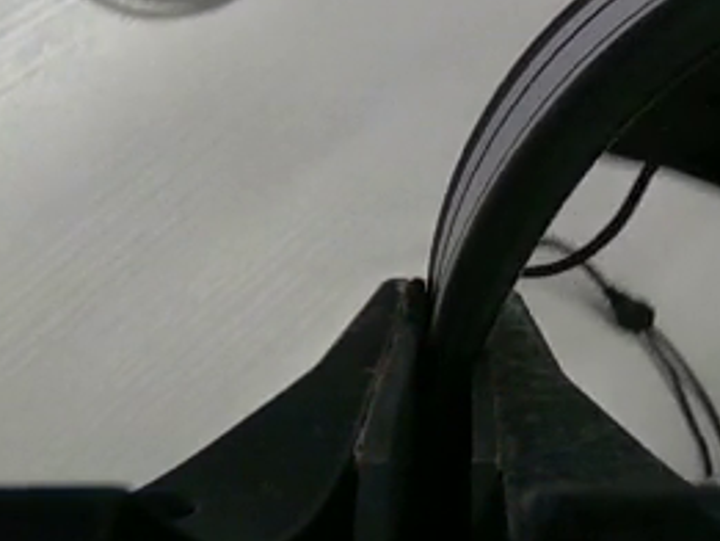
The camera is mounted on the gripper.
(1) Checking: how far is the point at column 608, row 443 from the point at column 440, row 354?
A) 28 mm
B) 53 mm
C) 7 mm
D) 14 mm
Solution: A) 28 mm
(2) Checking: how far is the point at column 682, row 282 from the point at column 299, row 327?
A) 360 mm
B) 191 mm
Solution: B) 191 mm
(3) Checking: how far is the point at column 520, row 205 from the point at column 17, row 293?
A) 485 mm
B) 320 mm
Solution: B) 320 mm
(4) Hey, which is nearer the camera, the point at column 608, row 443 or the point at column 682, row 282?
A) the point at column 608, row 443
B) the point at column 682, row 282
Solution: A) the point at column 608, row 443
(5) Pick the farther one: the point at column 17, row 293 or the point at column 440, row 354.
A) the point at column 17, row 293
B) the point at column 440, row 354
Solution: A) the point at column 17, row 293
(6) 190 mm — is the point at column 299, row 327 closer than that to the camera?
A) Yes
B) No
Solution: B) No
